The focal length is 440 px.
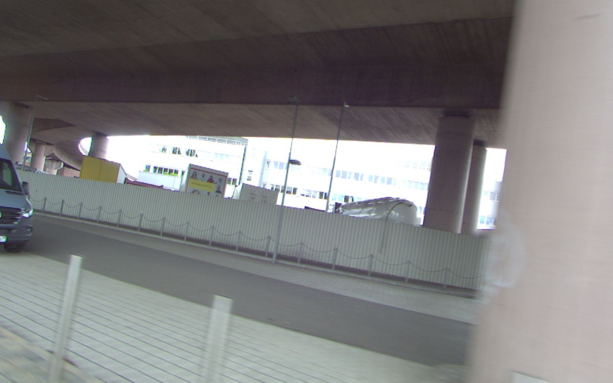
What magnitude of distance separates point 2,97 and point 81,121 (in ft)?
25.9

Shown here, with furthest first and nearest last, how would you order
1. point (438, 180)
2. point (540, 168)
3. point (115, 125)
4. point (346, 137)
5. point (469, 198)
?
1. point (115, 125)
2. point (346, 137)
3. point (469, 198)
4. point (438, 180)
5. point (540, 168)

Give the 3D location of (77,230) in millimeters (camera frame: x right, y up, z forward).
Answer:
(-10053, -1677, 19734)

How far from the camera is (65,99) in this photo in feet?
137

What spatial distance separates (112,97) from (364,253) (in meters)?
27.2

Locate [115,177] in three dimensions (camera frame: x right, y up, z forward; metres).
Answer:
(-14.51, 0.99, 34.43)

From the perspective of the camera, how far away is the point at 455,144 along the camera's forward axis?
75.2ft

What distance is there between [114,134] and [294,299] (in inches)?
1936

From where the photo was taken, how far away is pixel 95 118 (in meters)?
46.1

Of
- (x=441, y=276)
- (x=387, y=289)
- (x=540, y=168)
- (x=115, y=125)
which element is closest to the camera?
(x=540, y=168)

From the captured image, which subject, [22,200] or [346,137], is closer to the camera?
[22,200]

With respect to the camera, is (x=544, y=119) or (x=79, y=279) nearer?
(x=544, y=119)

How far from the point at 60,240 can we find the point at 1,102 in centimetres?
4256

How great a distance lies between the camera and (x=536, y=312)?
2.99 meters

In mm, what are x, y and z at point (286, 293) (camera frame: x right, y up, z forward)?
(-454, -2298, 10187)

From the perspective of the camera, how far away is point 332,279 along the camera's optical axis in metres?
15.2

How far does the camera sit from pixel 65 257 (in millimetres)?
10906

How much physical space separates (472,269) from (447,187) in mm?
4226

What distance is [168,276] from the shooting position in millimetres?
9977

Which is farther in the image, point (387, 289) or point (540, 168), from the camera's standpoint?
point (387, 289)

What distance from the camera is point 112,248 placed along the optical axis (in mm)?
14398

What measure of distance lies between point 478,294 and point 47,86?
42.8m

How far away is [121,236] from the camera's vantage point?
19873 millimetres
